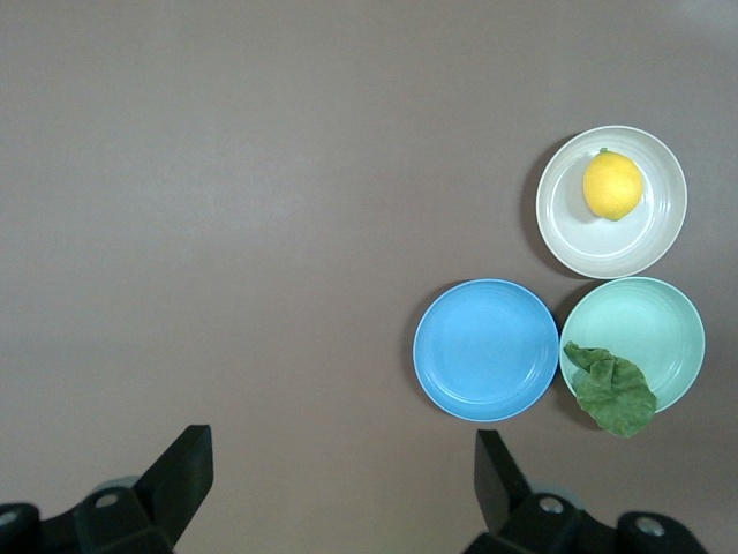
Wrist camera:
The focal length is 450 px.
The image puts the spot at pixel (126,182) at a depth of 60.3 centimetres.
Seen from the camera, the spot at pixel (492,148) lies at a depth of 59.7 centimetres.
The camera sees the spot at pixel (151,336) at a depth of 62.8 centimetres.
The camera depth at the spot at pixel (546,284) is 61.6 centimetres.
